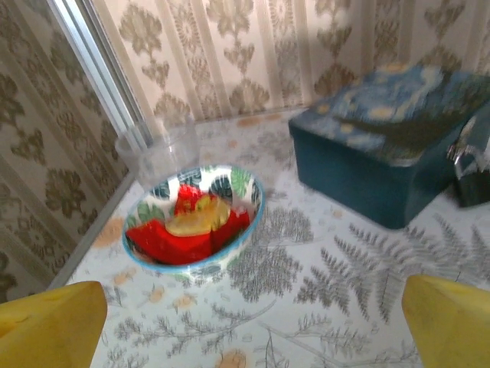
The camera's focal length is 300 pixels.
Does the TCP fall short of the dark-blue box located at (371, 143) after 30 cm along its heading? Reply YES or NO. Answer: NO
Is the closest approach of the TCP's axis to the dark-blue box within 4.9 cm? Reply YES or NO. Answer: NO
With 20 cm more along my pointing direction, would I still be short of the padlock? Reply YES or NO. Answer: NO
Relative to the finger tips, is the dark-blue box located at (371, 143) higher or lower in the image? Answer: higher
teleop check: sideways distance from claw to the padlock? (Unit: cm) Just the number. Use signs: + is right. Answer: +18.8
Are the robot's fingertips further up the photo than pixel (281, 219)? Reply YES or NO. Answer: NO
